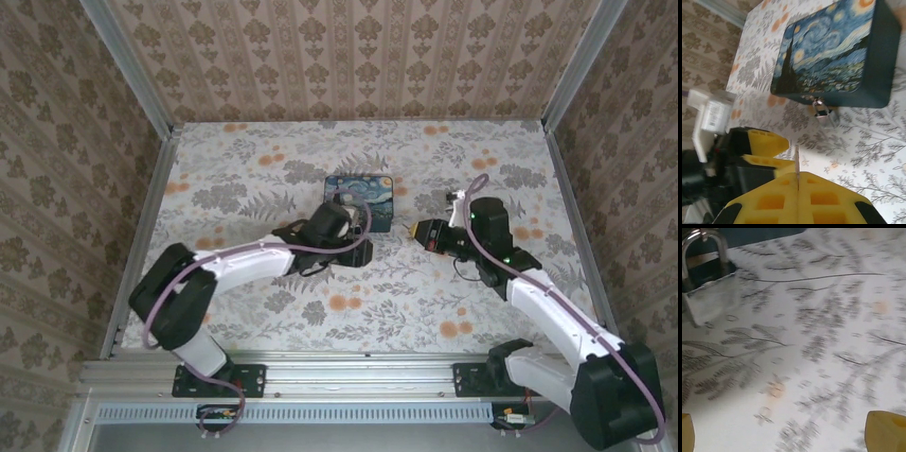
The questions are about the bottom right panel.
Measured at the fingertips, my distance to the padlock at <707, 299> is 0.07 metres.
